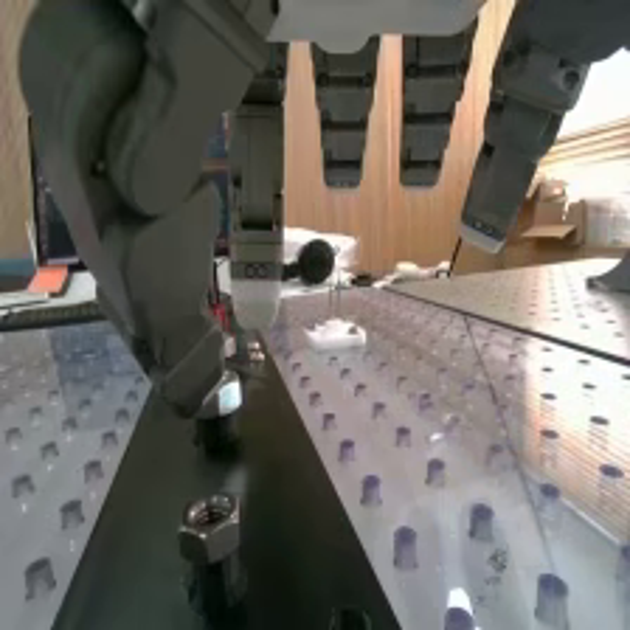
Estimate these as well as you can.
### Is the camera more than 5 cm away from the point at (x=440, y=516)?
yes

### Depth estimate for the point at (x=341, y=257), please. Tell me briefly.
Depth: 125.9 cm.

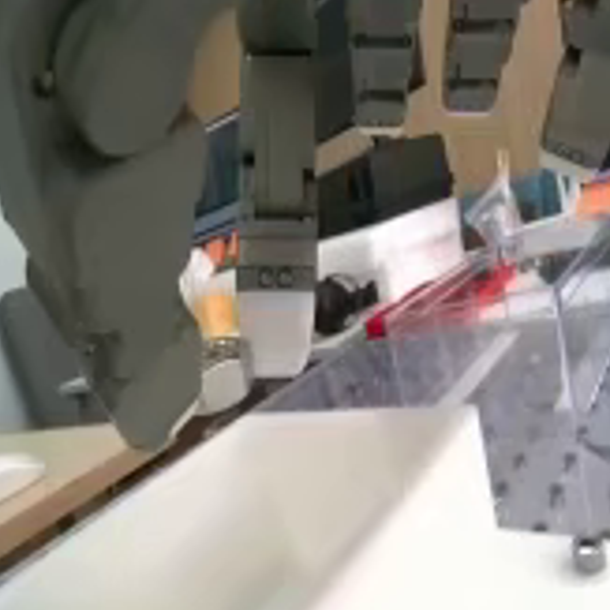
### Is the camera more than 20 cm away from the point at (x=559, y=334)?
yes

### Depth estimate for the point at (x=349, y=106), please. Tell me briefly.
Depth: 147.3 cm.

